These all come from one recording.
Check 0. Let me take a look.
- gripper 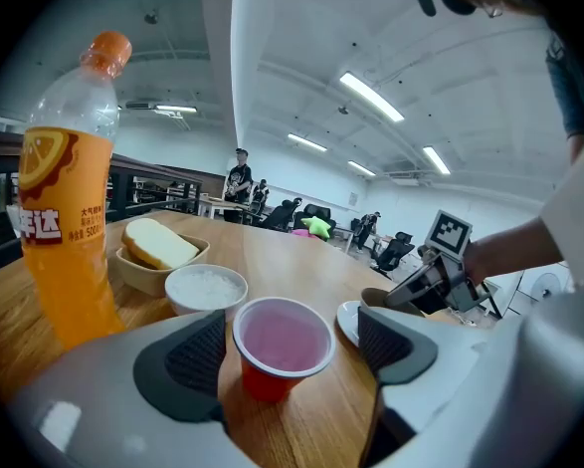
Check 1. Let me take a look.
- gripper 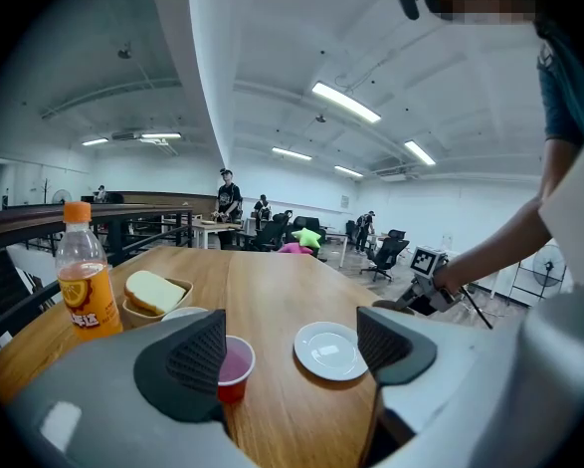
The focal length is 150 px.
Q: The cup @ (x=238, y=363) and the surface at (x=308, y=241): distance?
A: The estimated distance from the surface at (x=308, y=241) to the cup @ (x=238, y=363) is 1.55 meters.
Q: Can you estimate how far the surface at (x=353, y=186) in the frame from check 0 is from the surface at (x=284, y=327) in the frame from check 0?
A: The distance of the surface at (x=284, y=327) in the frame from check 0 from the surface at (x=353, y=186) in the frame from check 0 is about 7.46 meters.
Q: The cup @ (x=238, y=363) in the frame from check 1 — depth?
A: The camera's distance to the cup @ (x=238, y=363) in the frame from check 1 comes out to 0.16 meters.
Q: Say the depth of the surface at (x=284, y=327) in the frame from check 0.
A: The camera's distance to the surface at (x=284, y=327) in the frame from check 0 comes out to 0.12 meters.
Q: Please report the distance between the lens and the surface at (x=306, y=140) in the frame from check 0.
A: The depth of the surface at (x=306, y=140) in the frame from check 0 is 4.05 meters.
